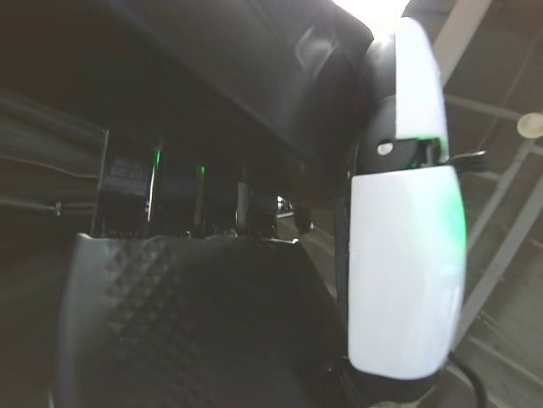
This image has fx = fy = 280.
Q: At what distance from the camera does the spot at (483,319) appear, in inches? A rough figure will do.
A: 82
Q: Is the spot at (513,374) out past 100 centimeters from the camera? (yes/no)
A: yes
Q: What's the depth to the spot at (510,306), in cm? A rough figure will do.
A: 204
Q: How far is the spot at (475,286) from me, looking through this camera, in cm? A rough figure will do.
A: 199
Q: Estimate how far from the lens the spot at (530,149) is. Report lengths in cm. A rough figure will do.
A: 179
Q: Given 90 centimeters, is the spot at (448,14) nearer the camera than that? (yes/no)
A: no
